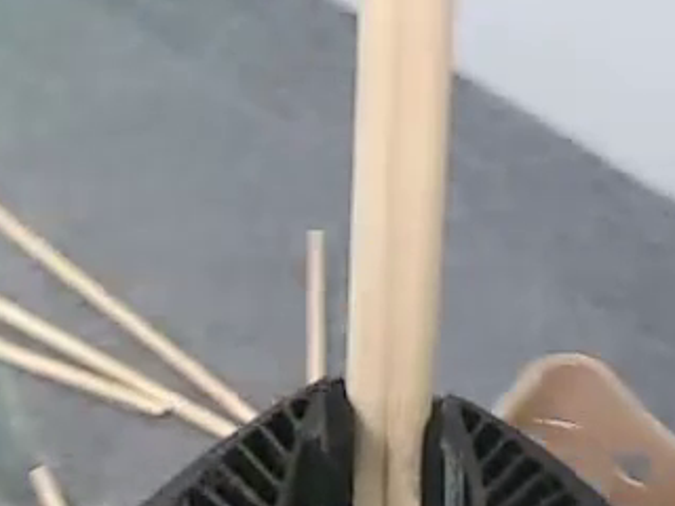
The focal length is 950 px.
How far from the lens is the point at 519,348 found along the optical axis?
1.442ft

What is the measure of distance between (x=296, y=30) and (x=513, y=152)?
13.7cm

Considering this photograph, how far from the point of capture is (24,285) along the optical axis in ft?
1.374

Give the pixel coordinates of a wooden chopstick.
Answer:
[408, 68]

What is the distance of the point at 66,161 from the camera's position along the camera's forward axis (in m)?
0.458

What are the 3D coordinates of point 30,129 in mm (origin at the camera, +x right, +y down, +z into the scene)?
(-141, -57, 466)

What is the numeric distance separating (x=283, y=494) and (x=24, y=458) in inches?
11.74

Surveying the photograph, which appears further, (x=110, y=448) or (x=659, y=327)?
(x=659, y=327)

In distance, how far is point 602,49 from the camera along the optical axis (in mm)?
463

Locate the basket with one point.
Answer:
(598, 437)

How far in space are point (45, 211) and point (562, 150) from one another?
264mm

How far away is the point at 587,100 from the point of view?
1.600 feet

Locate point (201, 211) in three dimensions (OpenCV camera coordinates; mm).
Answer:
(-62, -19, 455)

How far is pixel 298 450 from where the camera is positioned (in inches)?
4.53

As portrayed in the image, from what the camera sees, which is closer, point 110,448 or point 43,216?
point 110,448

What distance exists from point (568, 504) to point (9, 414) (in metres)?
0.326

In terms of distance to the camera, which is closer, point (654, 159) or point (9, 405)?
point (9, 405)

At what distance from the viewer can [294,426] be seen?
0.120m

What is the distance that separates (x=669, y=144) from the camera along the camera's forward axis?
1.569 ft
